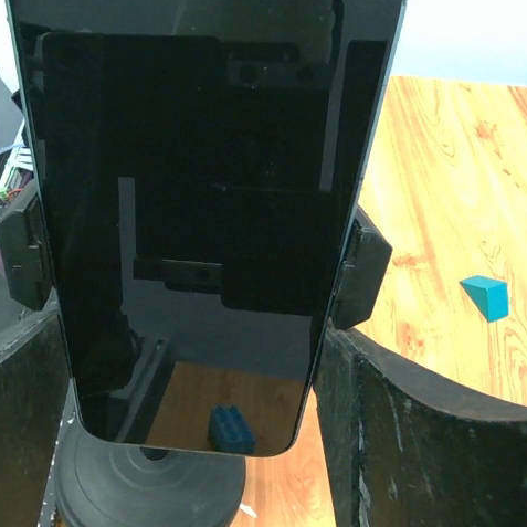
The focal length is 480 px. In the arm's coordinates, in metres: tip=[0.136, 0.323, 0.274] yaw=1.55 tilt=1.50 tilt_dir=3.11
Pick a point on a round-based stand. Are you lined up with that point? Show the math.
Round-based stand: pixel (123, 488)
Where the gripper would land if lowered straight down: (191, 316)
Offset right in the picture ≈ -0.029 m
Offset up in the picture ≈ -0.024 m
Picture right, in the arm's axes = (cos(yaw), sin(yaw)) = (cos(1.55), sin(1.55)) = (0.021, 1.000)
Picture up, in the arm's axes = (-sin(yaw), cos(yaw)) = (-1.000, 0.021)
Move = offset right · picture right + offset up · picture up = -0.029 · (0.021, 1.000) + (-0.024) · (-1.000, 0.021) = (0.023, -0.030) m
Target = tip + move = (0.136, 0.323) + (0.023, -0.030) = (0.159, 0.293) m
Length of the move = √(0.023² + (-0.030)²) = 0.038 m
Lined up (within 0.02 m)? 0.038 ≥ 0.02, so no
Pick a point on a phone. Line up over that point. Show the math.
Phone: pixel (200, 98)
Where the gripper would land if lowered straight down: (191, 316)
Offset right in the picture ≈ -0.003 m
Offset up in the picture ≈ 0.008 m
Picture right, in the arm's axes = (cos(yaw), sin(yaw)) = (cos(1.55), sin(1.55)) = (0.021, 1.000)
Picture up, in the arm's axes = (-sin(yaw), cos(yaw)) = (-1.000, 0.021)
Move = offset right · picture right + offset up · picture up = -0.003 · (0.021, 1.000) + 0.008 · (-1.000, 0.021) = (-0.008, -0.003) m
Target = tip + move = (0.136, 0.323) + (-0.008, -0.003) = (0.128, 0.320) m
Length of the move = √((-0.008)² + (-0.003)²) = 0.009 m
Lined up before moving (within 0.02 m)? 0.009 < 0.02, so yes
